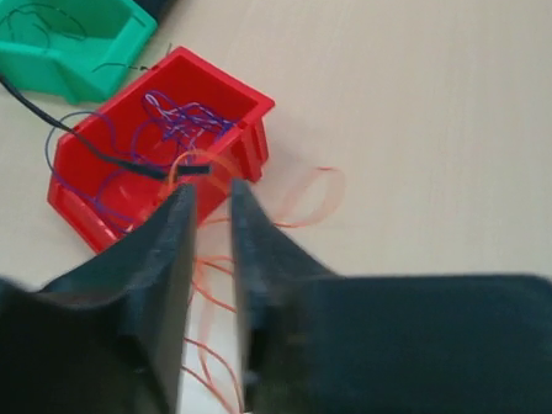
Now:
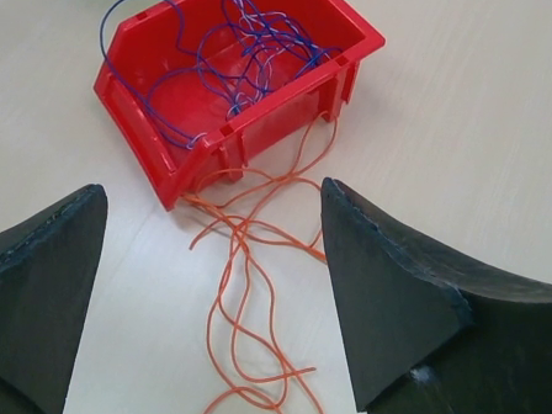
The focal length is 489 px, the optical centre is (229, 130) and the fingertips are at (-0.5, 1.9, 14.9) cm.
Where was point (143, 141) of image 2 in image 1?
[97, 236]
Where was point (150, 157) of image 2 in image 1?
[106, 248]
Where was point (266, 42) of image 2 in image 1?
[185, 128]
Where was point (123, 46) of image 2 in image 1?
[64, 157]
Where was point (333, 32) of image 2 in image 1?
[236, 107]
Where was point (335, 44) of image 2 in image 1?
[240, 115]
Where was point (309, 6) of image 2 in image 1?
[215, 92]
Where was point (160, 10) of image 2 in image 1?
[90, 121]
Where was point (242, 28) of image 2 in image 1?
[165, 123]
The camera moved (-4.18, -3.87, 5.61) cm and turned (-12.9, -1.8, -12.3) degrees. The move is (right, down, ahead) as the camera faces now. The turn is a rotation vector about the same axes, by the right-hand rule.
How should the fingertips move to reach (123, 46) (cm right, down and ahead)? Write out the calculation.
Match in image 1: (64, 157)
Lens distortion: small
Corrected for the turn = (64, 157) rotated by (12.9, 1.8, 12.3) degrees = (88, 12)
Shift in x = 88 - 123 = -35 px
Pixels from centre = 88 - 229 = -141 px
Depth = (focal length * move right - pixels from centre * move ahead) / shift = (489 * (-4.18) - (-141) * 5.61) / (-35) = (-2044.02 - (-791.01)) / (-35) = -1253.01 / (-35) = 35.8 cm
Right of the camera = (x - centre x) * depth / focal length = (123 - 229) * 35.8 / 489 = -7.8 cm
Down from the camera = (y - centre y) * depth / focal length = (46 - 130) * 35.8 / 489 = -6.1 cm
From the fingertips = (right, down, depth) - fingertips = (-7.8, -6.1, 35.8) - (-0.5, 1.9, 14.9) = (-7.3, -8.0, 20.9) cm
Between the fingers? no
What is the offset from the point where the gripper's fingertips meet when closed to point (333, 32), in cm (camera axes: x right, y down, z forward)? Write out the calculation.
Match in image 1: (236, 107)
Lens distortion: small
Corrected for the turn = (236, 107) rotated by (12.9, 1.8, 12.3) degrees = (269, -2)
Shift in x = 269 - 333 = -64 px
Pixels from centre = 269 - 229 = 40 px
Depth = (focal length * move right - pixels from centre * move ahead) / shift = (489 * (-4.18) - 40 * 5.61) / (-64) = (-2044.02 - 224.4) / (-64) = -2268.42 / (-64) = 35.4 cm
Right of the camera = (x - centre x) * depth / focal length = (333 - 229) * 35.4 / 489 = 7.5 cm
Down from the camera = (y - centre y) * depth / focal length = (32 - 130) * 35.4 / 489 = -7.1 cm
From the fingertips = (right, down, depth) - fingertips = (7.5, -7.1, 35.4) - (-0.5, 1.9, 14.9) = (8.0, -9.0, 20.5) cm
Between the fingers? no
